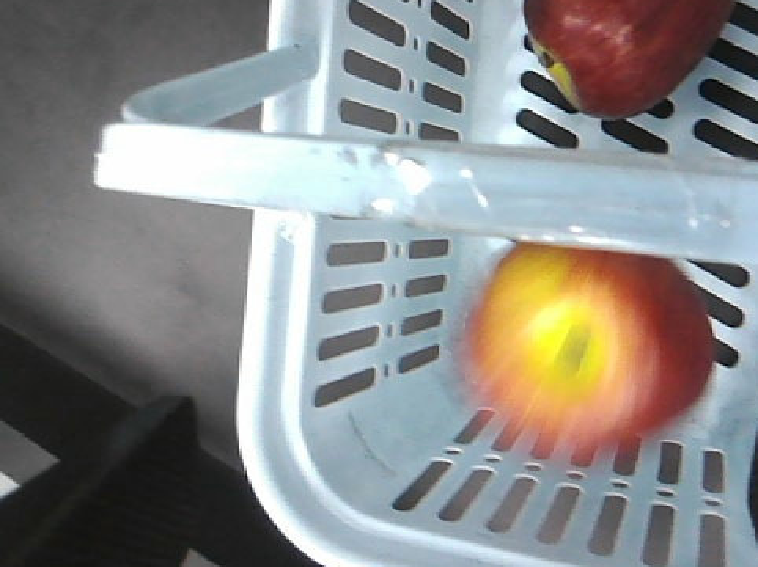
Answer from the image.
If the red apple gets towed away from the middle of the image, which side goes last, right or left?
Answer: left
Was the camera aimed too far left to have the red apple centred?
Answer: yes
